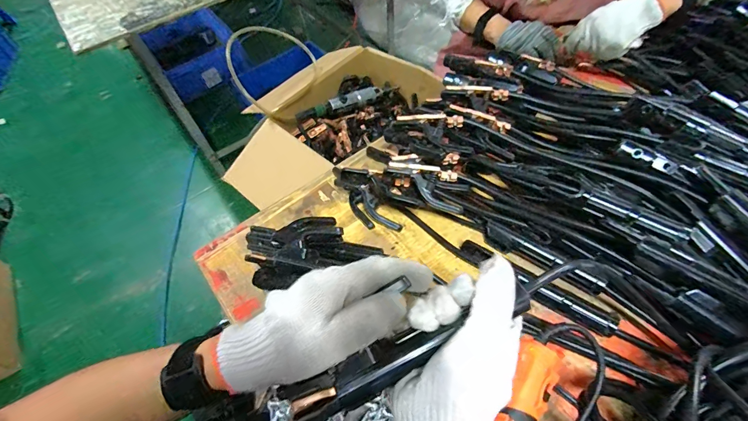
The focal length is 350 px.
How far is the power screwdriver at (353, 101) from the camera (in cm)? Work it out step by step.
Opposite edges: (296, 119), (395, 88)
Real size parallel to the image plane ≈ 26.7 cm
Size in the image = √((395 − 296)² + (119 − 88)²) = 104 px
Depth = focal length × real size ÷ size in the image = 350 × 26.7 ÷ 104 = 89.9 cm
